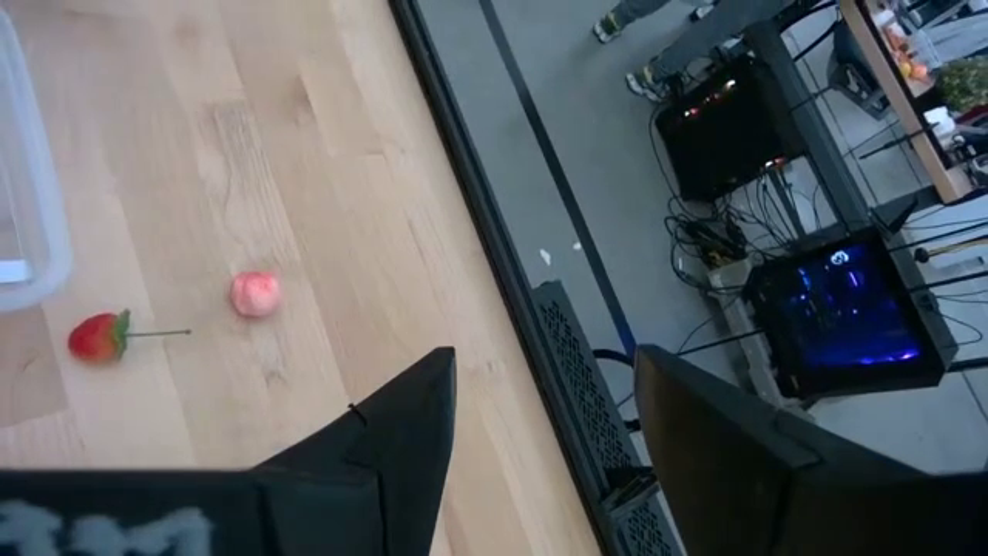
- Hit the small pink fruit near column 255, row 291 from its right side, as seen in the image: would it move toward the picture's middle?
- no
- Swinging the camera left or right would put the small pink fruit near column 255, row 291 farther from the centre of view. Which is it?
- right
